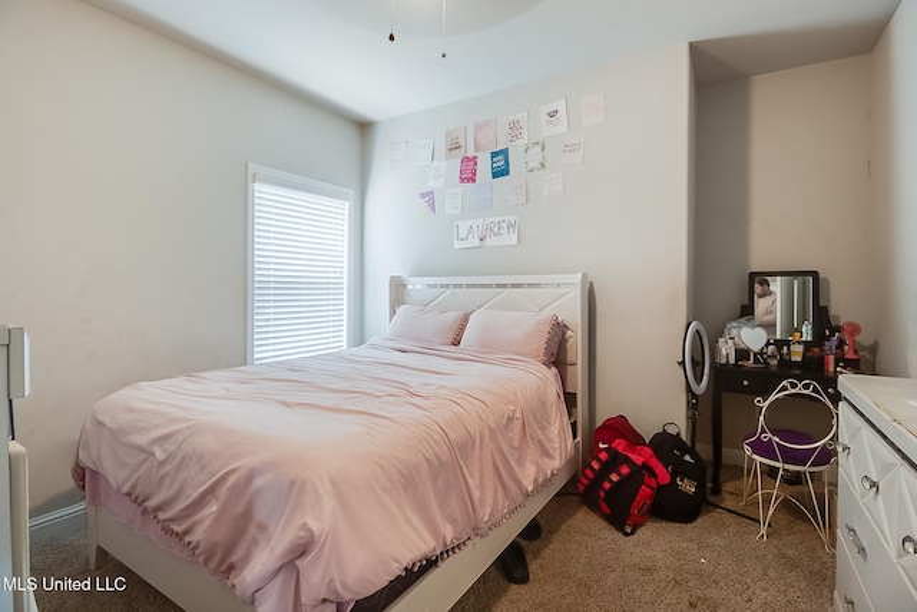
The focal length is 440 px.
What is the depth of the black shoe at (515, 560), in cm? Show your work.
Opposite edges: (513, 540), (524, 584)
True span across the line of sight ≈ 18.7 cm
Span in the image = sqrt((524 - 513)^2 + (584 - 540)^2) = 45 px
Distance from the camera = focal length * true span / span in the image = 440 * 18.7 / 45 = 182.8 cm
